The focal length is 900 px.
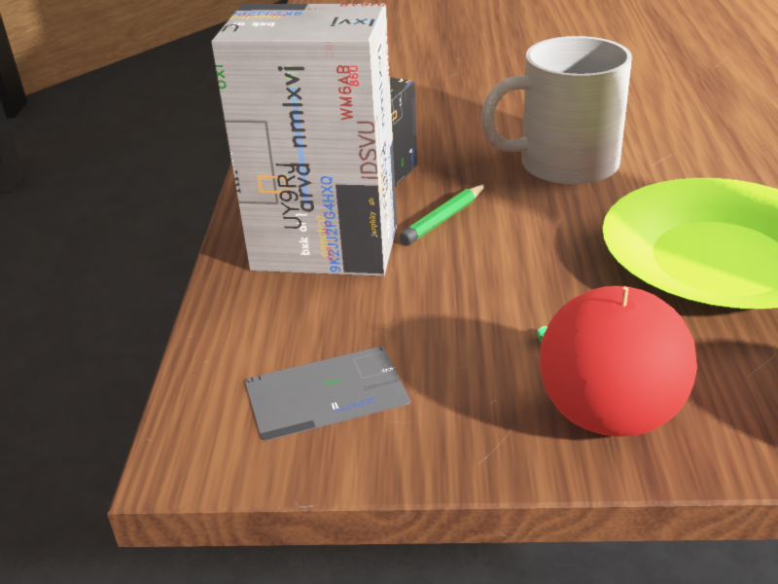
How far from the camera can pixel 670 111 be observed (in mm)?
798

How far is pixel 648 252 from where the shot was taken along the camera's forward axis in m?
0.610

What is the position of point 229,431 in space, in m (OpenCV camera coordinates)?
(-0.088, 0.077, 0.498)

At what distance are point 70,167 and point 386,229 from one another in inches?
76.85

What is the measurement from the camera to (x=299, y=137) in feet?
1.832

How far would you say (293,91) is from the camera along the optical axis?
540 millimetres

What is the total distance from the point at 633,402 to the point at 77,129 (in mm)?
2385

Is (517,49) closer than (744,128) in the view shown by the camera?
No

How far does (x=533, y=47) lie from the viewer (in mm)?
698

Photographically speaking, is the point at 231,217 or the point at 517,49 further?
the point at 517,49

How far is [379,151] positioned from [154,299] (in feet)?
4.524

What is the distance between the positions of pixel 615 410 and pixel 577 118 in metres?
0.295

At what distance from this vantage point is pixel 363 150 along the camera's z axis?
0.557m

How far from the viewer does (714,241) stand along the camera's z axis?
0.620m

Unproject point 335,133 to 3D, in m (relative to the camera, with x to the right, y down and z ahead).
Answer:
(-0.033, -0.097, 0.553)

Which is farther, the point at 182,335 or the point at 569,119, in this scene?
the point at 569,119

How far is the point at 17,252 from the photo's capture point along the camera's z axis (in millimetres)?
2031
